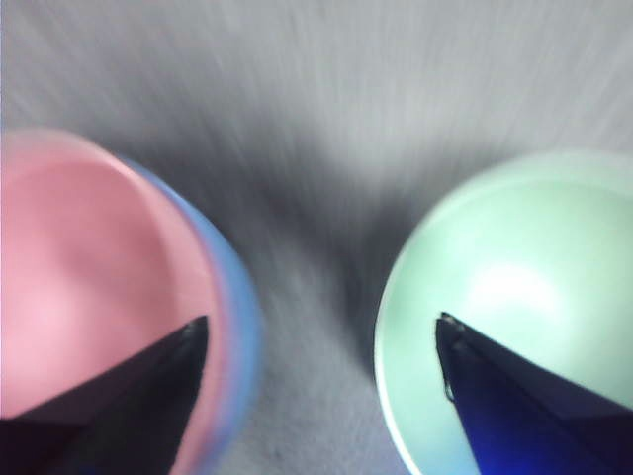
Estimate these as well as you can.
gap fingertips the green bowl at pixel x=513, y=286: 146 mm
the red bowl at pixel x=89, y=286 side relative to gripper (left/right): left
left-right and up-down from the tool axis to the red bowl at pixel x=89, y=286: left 122 mm, down 34 mm
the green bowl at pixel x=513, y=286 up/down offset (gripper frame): down 36 mm
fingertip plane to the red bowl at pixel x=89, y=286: 97 mm
